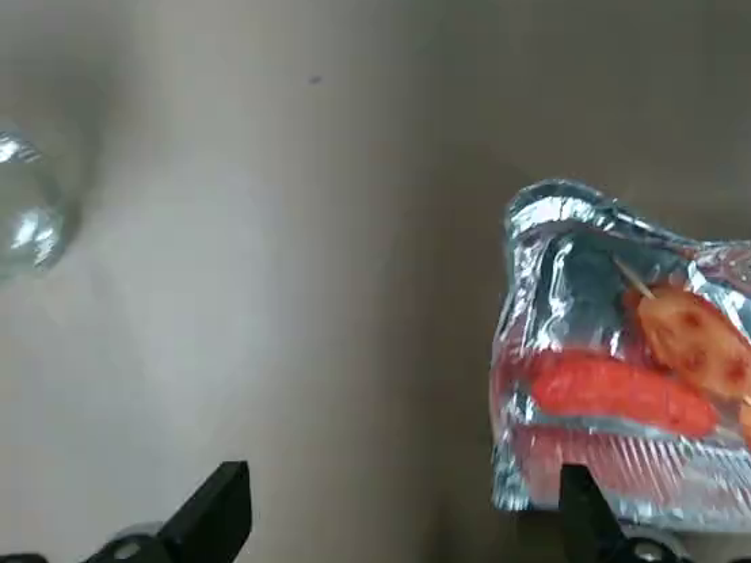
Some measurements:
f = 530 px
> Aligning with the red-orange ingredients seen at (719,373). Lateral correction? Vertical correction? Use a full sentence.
For the TCP to aim directly at the red-orange ingredients seen at (719,373), the required in-plane correction is 5.3 inches right and 0.3 inches up.
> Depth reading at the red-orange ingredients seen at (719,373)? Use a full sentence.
The distance from the camera to the red-orange ingredients seen at (719,373) is 9.4 inches.
